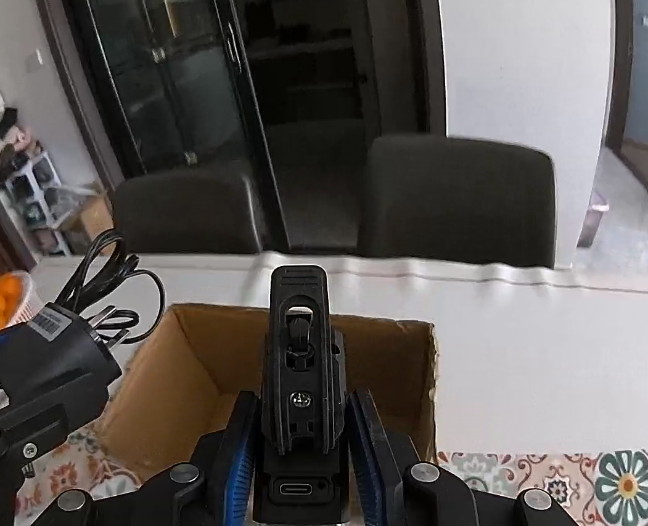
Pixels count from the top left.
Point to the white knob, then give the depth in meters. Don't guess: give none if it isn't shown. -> none
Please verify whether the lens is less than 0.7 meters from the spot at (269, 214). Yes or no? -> No
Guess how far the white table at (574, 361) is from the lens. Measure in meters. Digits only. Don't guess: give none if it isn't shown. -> 0.386
